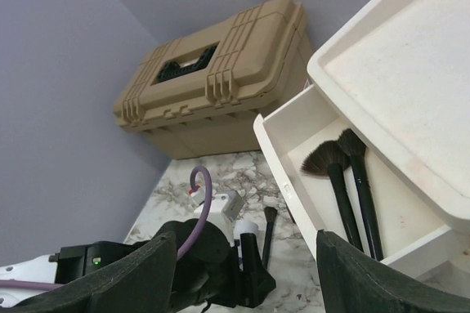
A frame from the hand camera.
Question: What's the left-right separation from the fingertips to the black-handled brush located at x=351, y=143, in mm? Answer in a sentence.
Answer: It comes to 112 millimetres to the right.

